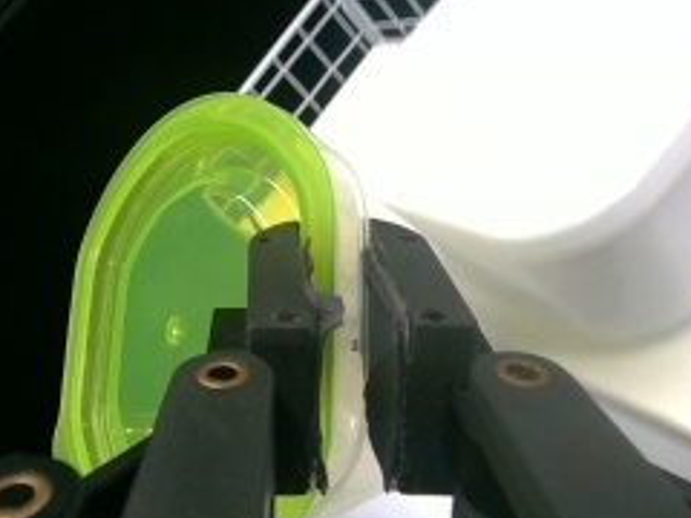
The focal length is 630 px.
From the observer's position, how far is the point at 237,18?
1.13m

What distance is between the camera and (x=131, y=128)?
109.4 centimetres

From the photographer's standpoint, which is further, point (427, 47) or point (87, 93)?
point (87, 93)

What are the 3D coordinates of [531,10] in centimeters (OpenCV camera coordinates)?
(6.0, -8.1, 20.8)

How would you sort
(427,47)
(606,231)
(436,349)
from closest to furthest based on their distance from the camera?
(436,349) → (606,231) → (427,47)

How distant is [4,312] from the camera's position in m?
1.09

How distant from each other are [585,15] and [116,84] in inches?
40.30

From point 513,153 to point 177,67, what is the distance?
104.4 cm

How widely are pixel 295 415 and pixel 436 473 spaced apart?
19 millimetres

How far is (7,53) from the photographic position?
3.161 feet

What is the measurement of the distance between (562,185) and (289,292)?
0.10 meters

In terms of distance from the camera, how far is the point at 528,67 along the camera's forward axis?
19.3cm

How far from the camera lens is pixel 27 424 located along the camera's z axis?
45.98 inches

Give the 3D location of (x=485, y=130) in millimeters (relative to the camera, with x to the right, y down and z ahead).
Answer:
(40, -38, 187)

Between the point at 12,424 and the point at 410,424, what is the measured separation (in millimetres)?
1288

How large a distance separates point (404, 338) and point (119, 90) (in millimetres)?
1113

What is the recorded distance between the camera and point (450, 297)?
0.09 m

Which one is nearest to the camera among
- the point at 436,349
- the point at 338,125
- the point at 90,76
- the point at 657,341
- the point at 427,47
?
the point at 436,349

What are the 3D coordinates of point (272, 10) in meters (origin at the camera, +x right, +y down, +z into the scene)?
(-0.139, -0.466, 1.147)

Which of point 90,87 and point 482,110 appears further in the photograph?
point 90,87

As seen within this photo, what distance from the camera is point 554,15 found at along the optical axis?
0.20m

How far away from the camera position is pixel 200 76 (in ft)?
3.69

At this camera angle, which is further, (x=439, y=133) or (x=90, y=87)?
(x=90, y=87)
